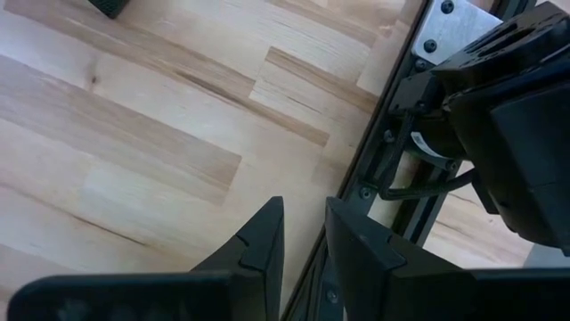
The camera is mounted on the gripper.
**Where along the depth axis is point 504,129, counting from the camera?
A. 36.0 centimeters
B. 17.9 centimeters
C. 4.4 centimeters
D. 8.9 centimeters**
D.

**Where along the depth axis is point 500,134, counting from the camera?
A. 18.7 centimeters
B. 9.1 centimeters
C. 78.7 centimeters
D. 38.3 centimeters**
B.

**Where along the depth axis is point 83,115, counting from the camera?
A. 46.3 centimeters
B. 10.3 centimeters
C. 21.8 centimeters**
C.

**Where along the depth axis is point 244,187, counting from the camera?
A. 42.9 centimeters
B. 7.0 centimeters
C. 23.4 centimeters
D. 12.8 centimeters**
C.

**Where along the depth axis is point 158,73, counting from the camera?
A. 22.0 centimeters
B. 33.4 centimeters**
A.

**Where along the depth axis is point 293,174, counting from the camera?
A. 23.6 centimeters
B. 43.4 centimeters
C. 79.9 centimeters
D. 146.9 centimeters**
A.

